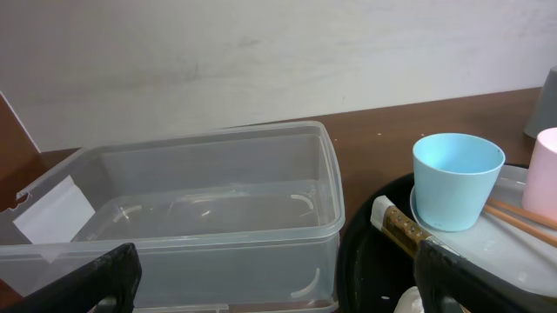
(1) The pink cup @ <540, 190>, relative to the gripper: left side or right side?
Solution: Easy: right.
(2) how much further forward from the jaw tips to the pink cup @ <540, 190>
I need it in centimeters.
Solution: 16.2 cm in the pointing direction.
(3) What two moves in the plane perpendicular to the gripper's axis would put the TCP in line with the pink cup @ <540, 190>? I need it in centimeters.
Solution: Shift 25.8 cm right and 7.8 cm down.
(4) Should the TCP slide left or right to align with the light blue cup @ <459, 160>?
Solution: Right, that's it.
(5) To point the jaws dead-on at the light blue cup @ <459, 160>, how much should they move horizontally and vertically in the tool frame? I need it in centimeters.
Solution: You'd move 19.4 cm right and 6.3 cm down.
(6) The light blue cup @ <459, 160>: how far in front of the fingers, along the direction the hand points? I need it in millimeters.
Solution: 199 mm ahead.
